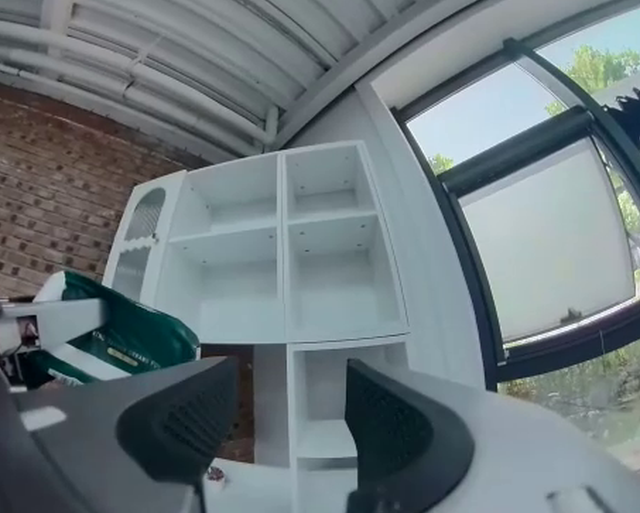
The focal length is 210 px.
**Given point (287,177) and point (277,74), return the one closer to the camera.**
point (287,177)

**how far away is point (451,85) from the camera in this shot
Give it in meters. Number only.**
1.041

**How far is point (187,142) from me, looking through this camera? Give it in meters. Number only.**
1.209

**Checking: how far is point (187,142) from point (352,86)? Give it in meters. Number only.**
1.195

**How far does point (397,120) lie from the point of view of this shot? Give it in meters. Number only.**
1.201

